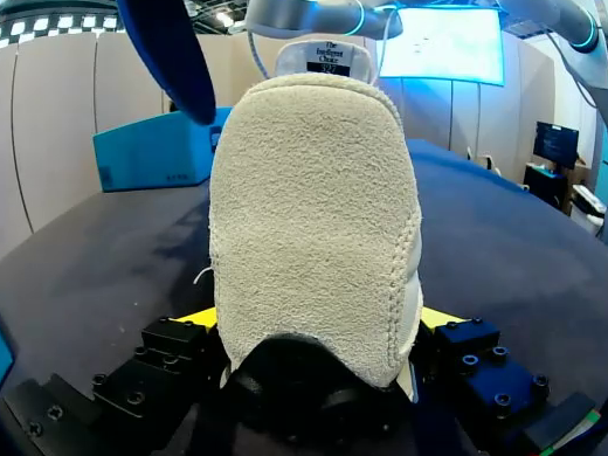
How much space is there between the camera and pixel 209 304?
159 mm

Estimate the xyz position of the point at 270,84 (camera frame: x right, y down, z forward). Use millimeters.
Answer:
(-11, -45, 69)

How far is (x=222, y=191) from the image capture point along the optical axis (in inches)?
2.88

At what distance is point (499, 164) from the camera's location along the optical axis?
174.1 centimetres

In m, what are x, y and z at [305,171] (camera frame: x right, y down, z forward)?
(0.000, -0.015, 0.066)

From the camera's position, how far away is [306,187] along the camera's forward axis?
66mm

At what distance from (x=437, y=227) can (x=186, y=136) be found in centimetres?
41.2

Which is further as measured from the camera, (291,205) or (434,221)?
(434,221)

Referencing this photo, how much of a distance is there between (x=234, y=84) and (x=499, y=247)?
9.340ft

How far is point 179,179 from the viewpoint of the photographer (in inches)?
16.43

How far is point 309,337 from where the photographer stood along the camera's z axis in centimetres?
6.6

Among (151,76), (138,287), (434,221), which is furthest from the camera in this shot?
(151,76)

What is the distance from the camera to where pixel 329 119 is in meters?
0.064

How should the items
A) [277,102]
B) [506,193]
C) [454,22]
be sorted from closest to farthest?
[277,102], [506,193], [454,22]

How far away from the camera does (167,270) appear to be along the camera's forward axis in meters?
0.192

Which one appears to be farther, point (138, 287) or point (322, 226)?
point (138, 287)

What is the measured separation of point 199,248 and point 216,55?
277.9 cm

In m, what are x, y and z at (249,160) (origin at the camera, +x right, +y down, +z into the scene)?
(-0.016, -0.019, 0.069)

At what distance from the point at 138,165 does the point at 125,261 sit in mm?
306

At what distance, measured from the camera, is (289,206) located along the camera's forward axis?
0.067 metres

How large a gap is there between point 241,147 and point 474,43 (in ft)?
6.638

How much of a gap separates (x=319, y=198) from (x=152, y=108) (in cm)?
263.0

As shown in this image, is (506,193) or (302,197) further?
(506,193)
